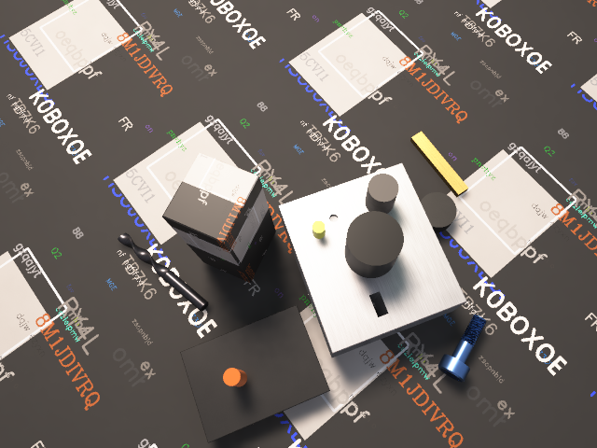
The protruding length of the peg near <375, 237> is 1.6 inches.
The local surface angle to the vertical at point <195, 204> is 90 deg.
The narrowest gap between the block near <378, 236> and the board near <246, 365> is 0.4 inches.
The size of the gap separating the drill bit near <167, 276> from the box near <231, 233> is 0.9 inches.
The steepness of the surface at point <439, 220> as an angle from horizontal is 0 deg.
